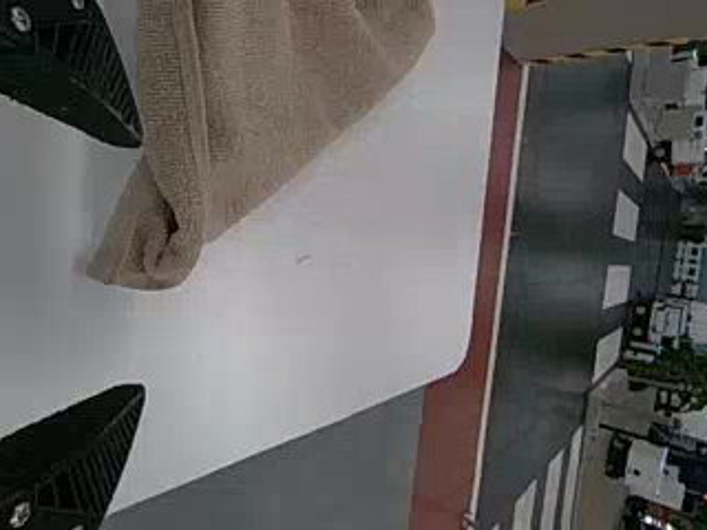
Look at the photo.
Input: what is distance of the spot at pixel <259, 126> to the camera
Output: 280 millimetres
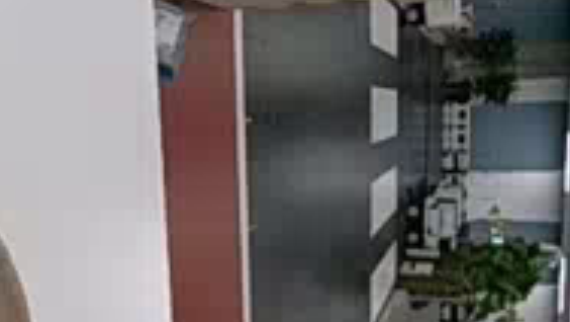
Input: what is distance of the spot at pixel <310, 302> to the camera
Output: 4308 millimetres
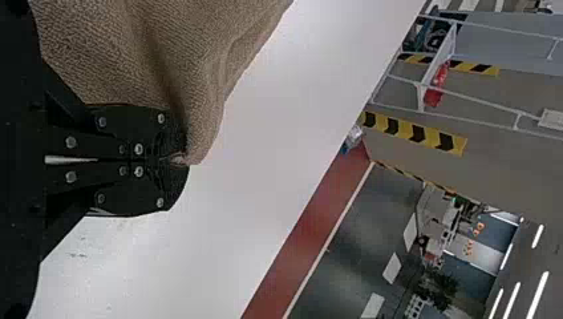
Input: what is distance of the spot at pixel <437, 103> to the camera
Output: 1866 millimetres
